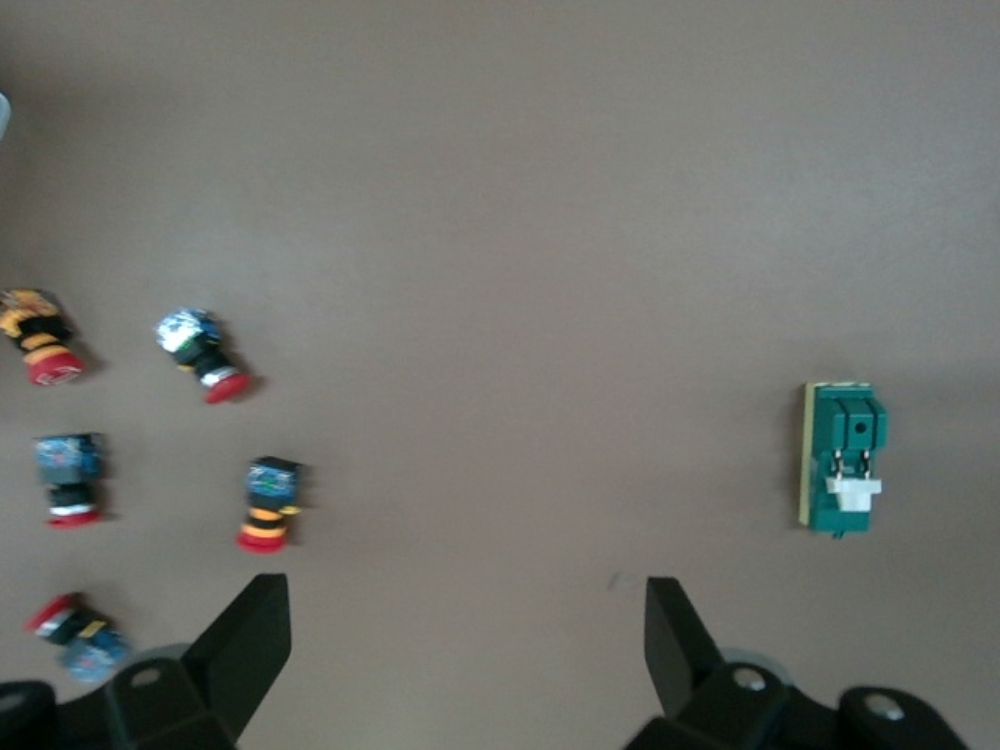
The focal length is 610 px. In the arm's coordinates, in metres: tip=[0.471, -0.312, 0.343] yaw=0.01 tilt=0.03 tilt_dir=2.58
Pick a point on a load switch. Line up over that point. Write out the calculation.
Load switch: pixel (842, 457)
Going straight down, the gripper lands at: (504, 425)
Error right in the picture ≈ 0.269 m
Error up in the picture ≈ -0.025 m
Picture right, in the arm's axes = (cos(yaw), sin(yaw)) = (cos(0.01), sin(0.01)) = (1.000, 0.010)
Picture up, in the arm's axes = (-sin(yaw), cos(yaw)) = (-0.010, 1.000)
Move = error right · picture right + error up · picture up = 0.269 · (1.000, 0.010) + (-0.025) · (-0.010, 1.000) = (0.269, -0.022) m
Target = tip + move = (0.471, -0.312) + (0.269, -0.022) = (0.740, -0.334) m
Length of the move = √(0.269² + (-0.022)²) = 0.270 m
Lined up to begin with (within 0.02 m)? 0.270 ≥ 0.02, so no
